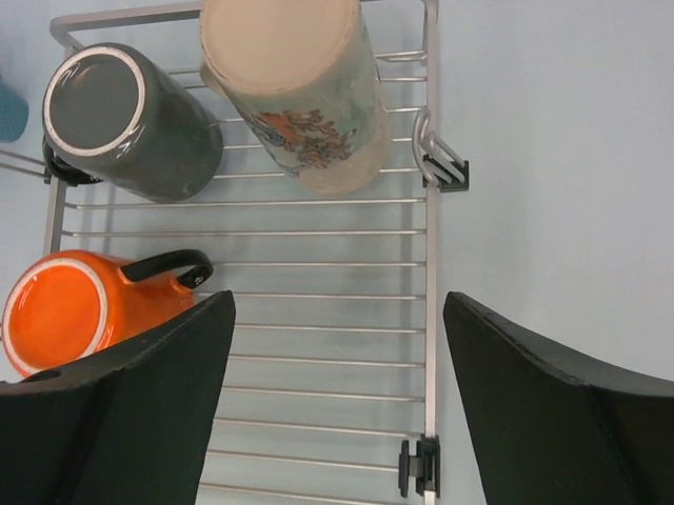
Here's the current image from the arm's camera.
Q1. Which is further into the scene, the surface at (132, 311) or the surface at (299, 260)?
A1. the surface at (299, 260)

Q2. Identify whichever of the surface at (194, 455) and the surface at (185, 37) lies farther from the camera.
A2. the surface at (185, 37)

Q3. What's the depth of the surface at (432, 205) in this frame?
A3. about 274 mm

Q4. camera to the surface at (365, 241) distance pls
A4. about 342 mm

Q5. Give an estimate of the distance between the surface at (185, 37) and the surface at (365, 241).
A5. about 271 mm

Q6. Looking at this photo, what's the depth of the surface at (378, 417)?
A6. about 322 mm

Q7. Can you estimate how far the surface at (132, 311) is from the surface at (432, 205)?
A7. about 199 mm

